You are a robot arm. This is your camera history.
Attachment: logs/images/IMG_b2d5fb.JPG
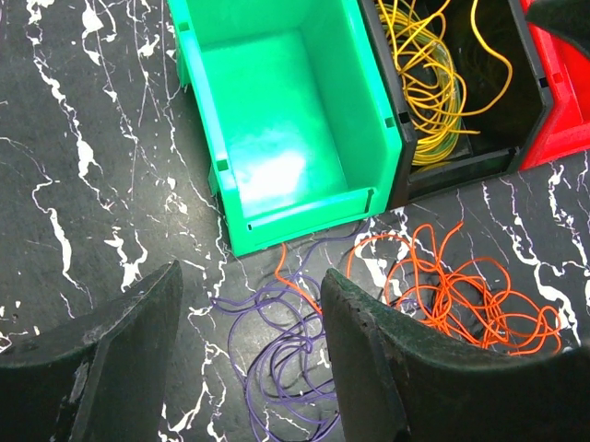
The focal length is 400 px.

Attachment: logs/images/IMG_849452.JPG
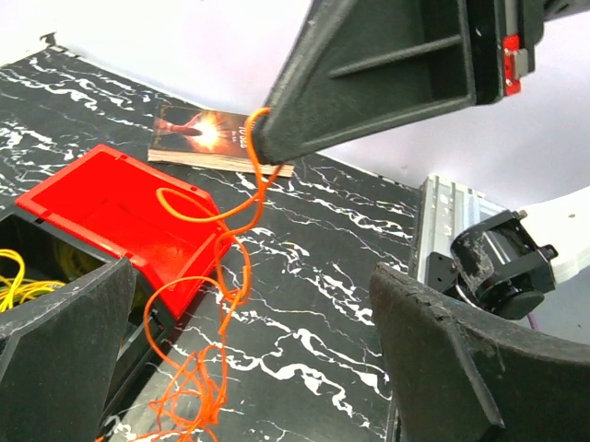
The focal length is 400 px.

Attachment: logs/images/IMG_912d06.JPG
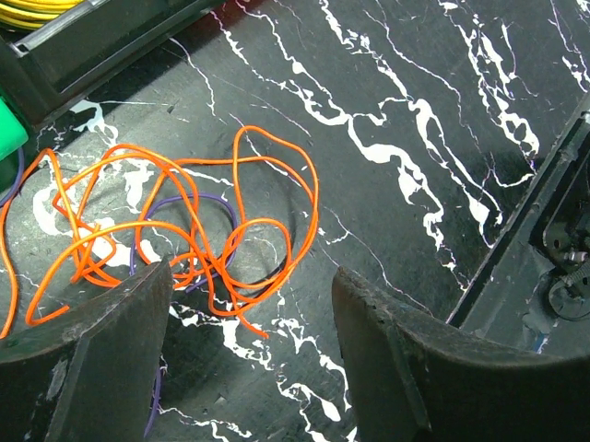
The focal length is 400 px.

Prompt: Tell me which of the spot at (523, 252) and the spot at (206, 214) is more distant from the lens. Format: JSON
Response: {"answer": "spot at (523, 252)"}

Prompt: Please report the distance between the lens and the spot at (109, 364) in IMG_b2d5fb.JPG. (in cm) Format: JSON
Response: {"answer_cm": 7.5}

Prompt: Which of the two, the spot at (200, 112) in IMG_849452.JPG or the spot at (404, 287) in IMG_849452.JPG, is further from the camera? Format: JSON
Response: {"answer": "spot at (200, 112) in IMG_849452.JPG"}

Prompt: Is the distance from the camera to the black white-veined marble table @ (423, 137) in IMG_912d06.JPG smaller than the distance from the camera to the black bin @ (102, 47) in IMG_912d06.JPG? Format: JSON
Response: {"answer": false}

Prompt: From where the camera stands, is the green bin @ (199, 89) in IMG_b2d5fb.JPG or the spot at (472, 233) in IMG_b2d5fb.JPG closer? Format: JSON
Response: {"answer": "green bin @ (199, 89) in IMG_b2d5fb.JPG"}

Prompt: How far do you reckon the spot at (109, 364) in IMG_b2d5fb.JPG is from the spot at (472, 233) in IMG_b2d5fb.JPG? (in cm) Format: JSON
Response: {"answer_cm": 34.5}

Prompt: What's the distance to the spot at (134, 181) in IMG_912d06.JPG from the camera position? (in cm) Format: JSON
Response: {"answer_cm": 17.9}

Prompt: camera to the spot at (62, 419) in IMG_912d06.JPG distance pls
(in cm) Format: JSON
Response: {"answer_cm": 6.3}

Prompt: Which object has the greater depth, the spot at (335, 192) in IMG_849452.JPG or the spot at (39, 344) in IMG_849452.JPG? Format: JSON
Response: {"answer": "spot at (335, 192) in IMG_849452.JPG"}

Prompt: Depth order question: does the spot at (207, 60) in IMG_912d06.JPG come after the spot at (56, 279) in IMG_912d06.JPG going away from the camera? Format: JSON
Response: {"answer": true}

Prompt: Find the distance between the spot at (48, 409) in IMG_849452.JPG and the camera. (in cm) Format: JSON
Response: {"answer_cm": 8.5}

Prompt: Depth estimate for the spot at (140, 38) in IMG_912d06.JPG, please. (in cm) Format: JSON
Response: {"answer_cm": 15.3}

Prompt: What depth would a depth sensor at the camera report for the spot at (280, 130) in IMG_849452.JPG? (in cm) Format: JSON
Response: {"answer_cm": 13.5}

